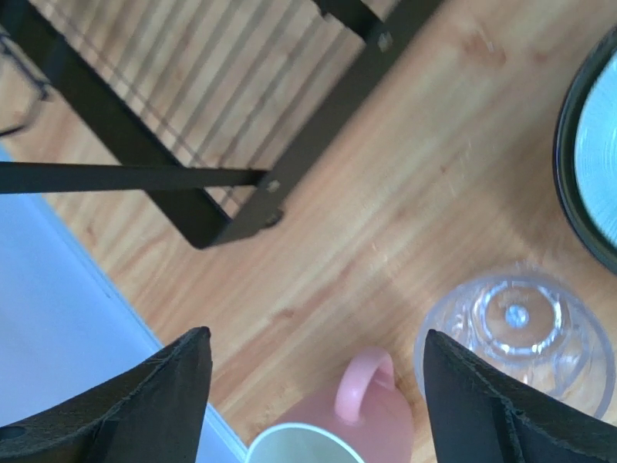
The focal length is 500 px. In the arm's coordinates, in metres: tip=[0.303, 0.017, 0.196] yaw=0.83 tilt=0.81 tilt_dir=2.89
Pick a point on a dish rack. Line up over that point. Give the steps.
Dish rack: pixel (215, 87)
Spot straight below the gripper: (450, 268)
Error right in the picture ≈ -0.168 m
Error up in the picture ≈ 0.117 m
Picture right, in the arm's axes = (cos(yaw), sin(yaw)) = (cos(0.83), sin(0.83)) = (0.675, 0.738)
Picture up, in the arm's axes = (-sin(yaw), cos(yaw)) = (-0.738, 0.675)
Move = error right · picture right + error up · picture up = -0.168 · (0.675, 0.738) + 0.117 · (-0.738, 0.675) = (-0.200, -0.045) m
Target = tip + move = (0.303, 0.017) + (-0.200, -0.045) = (0.103, -0.028) m
Length of the move = √((-0.200)² + (-0.045)²) = 0.205 m
Lined up before moving (within 0.02 m)? 0.205 ≥ 0.02, so no
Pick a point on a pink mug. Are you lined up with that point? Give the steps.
Pink mug: pixel (328, 460)
Spot straight below the gripper: (450, 268)
Error right in the picture ≈ -0.065 m
Error up in the picture ≈ -0.129 m
Picture right, in the arm's axes = (cos(yaw), sin(yaw)) = (cos(0.83), sin(0.83)) = (0.675, 0.738)
Picture up, in the arm's axes = (-sin(yaw), cos(yaw)) = (-0.738, 0.675)
Move = error right · picture right + error up · picture up = -0.065 · (0.675, 0.738) + (-0.129) · (-0.738, 0.675) = (0.051, -0.135) m
Target = tip + move = (0.303, 0.017) + (0.051, -0.135) = (0.354, -0.118) m
Length of the move = √(0.051² + (-0.135)²) = 0.144 m
Lined up (within 0.02 m)? 0.144 ≥ 0.02, so no
